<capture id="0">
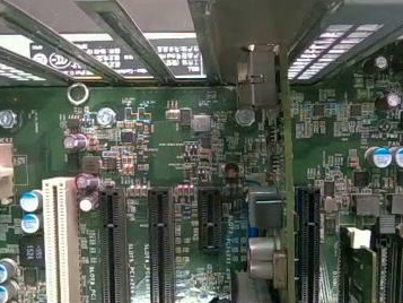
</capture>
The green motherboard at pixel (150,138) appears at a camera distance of nineteen centimetres.
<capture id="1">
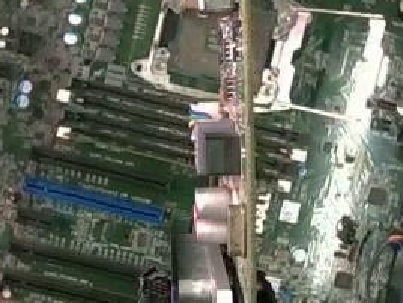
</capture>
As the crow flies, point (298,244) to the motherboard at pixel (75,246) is fourteen centimetres.
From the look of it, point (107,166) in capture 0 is nineteen centimetres from the camera.
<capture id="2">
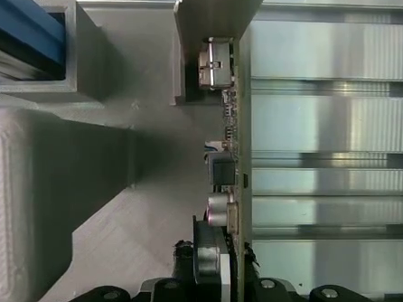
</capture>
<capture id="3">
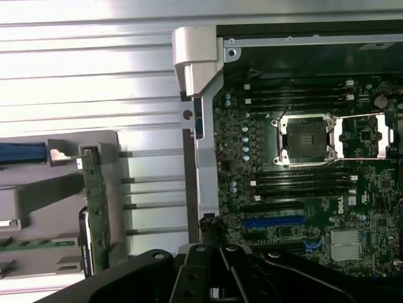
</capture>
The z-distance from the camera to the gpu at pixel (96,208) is thirty-one centimetres.
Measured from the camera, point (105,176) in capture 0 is nineteen centimetres away.
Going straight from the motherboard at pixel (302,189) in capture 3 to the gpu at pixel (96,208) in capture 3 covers twenty-nine centimetres.
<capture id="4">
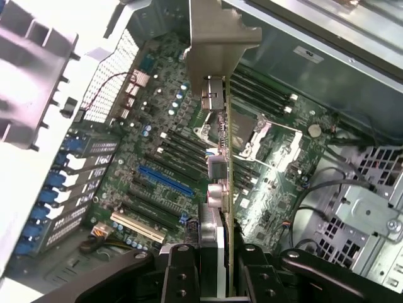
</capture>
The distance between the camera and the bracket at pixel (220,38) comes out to nine centimetres.
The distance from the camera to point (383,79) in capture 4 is twenty-three centimetres.
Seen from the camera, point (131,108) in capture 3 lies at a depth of thirty-seven centimetres.
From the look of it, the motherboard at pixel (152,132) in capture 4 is thirty-seven centimetres from the camera.
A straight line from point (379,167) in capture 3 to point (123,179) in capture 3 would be thirty-nine centimetres long.
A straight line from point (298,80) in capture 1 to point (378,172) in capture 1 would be eight centimetres long.
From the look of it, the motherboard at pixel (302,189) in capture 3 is thirty-six centimetres from the camera.
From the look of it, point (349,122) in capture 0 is eighteen centimetres from the camera.
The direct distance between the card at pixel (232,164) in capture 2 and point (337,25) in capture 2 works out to twelve centimetres.
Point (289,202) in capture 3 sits thirty-six centimetres from the camera.
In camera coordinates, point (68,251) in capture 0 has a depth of eighteen centimetres.
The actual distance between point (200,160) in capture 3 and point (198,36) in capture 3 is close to ten centimetres.
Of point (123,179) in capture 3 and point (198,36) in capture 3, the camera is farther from point (123,179) in capture 3.
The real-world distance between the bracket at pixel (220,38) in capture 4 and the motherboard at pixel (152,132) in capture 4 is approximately thirty centimetres.
